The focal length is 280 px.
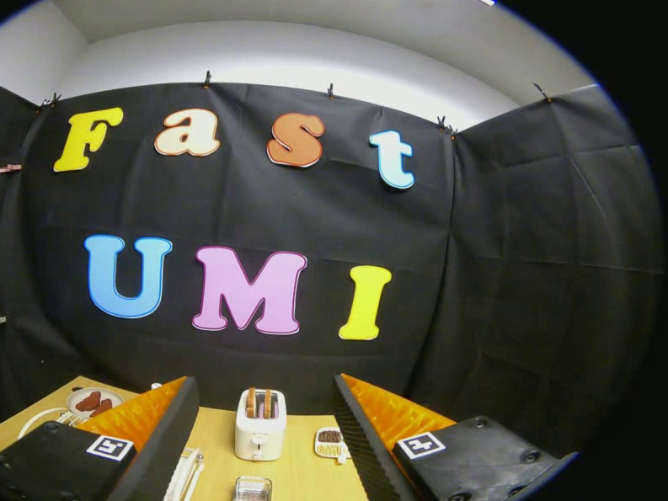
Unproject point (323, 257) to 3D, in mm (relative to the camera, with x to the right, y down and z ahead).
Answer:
(-34, 24, 887)

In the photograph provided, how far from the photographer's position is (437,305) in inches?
40.69

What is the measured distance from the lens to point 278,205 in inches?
33.58

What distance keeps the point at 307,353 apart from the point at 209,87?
116.1 centimetres

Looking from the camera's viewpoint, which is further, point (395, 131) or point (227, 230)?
point (395, 131)

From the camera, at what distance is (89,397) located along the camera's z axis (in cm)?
47.5

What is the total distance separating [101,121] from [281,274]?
976mm

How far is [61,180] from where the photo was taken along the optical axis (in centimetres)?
59.4

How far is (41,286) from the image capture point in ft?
1.815

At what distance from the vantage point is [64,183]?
60.0cm

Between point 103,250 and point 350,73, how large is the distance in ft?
4.359

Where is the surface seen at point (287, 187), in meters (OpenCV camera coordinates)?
(-0.143, -0.236, 0.867)

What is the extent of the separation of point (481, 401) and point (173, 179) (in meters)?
1.365

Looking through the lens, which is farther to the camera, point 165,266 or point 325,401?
point 325,401

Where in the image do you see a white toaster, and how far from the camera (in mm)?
(260, 430), 463 mm

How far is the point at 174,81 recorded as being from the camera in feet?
2.628

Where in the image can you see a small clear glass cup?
[252, 495]

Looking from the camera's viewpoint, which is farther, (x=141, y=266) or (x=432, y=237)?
(x=432, y=237)

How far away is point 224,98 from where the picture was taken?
809 mm

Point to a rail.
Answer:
(185, 477)
